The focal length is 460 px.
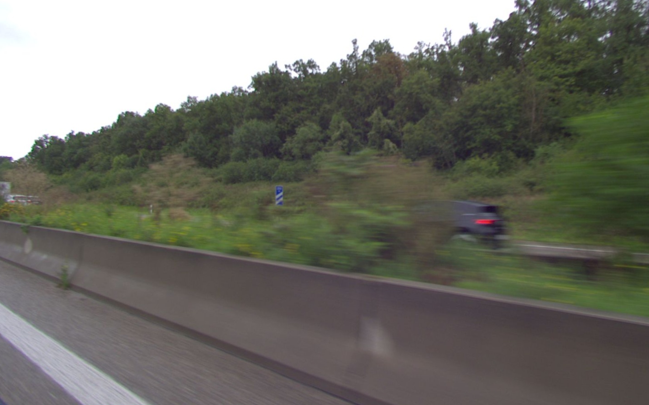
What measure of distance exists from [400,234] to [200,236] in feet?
14.5

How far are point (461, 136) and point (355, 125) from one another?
1470 cm

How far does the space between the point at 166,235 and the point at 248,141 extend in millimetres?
51600

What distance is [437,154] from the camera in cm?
4074

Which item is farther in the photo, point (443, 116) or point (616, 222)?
point (443, 116)

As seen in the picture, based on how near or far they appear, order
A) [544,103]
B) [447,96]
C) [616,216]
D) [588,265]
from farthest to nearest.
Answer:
[447,96] > [544,103] > [588,265] > [616,216]

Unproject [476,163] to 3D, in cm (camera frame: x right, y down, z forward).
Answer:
(1301, -327, 3803)

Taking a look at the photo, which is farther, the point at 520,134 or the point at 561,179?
the point at 520,134

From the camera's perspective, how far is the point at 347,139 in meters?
50.1

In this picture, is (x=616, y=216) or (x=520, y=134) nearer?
(x=616, y=216)

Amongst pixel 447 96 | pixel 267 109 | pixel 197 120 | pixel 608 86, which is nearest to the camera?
pixel 608 86

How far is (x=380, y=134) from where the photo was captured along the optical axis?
48.2m

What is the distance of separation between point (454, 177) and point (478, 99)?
6.87 m

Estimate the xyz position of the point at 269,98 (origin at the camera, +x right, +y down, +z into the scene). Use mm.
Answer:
(-7751, -14606, 65708)

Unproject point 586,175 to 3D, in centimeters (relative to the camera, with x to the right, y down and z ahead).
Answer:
(248, -25, 413)

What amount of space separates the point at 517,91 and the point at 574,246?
3899cm

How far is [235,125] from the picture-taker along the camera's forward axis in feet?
252

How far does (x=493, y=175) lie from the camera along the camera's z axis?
31.6m

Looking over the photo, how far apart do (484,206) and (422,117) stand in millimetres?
23203

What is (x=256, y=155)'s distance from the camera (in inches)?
2253

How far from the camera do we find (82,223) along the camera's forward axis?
28.6ft

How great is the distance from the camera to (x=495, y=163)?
3114cm

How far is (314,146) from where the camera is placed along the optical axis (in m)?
51.6
